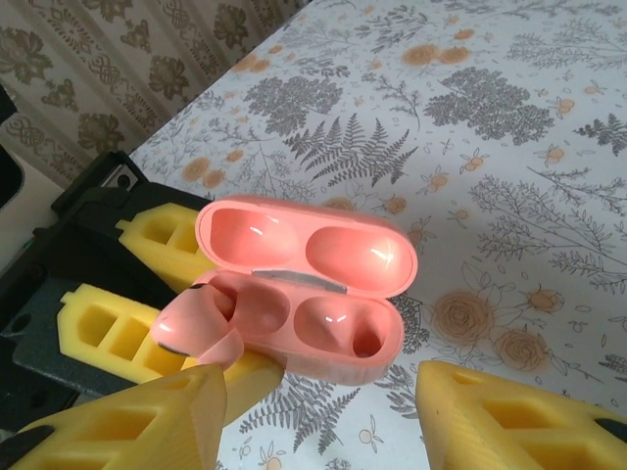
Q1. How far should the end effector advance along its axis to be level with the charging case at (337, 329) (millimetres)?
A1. approx. 15 millimeters

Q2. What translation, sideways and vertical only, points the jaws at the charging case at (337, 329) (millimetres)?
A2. right 5 millimeters, then up 3 millimeters

